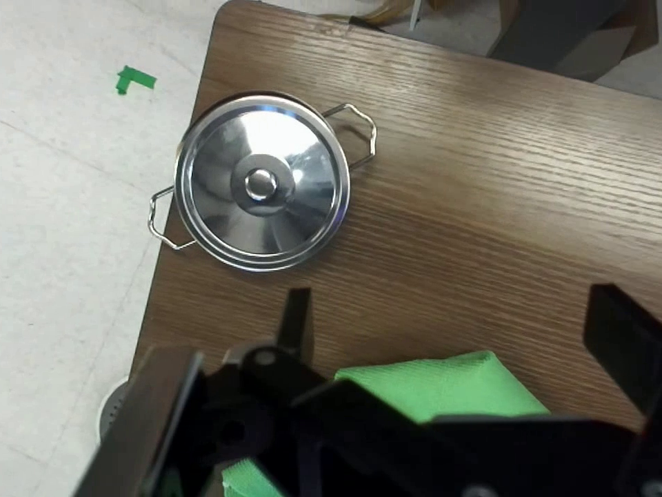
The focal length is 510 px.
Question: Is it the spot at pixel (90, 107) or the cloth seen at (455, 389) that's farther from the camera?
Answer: the spot at pixel (90, 107)

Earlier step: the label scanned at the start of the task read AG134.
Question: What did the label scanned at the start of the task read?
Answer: AG134

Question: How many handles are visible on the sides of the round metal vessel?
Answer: Two handles

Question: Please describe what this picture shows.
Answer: The picture shows a wooden table seen from above, with a lidded metal pot and a green cloth on it, and parts of a dark gripper in the foreground.

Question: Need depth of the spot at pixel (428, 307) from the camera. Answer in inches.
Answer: 13.0 in

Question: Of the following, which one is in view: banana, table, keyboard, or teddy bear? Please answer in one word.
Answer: Table

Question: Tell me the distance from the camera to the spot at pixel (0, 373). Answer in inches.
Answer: 48.0 in

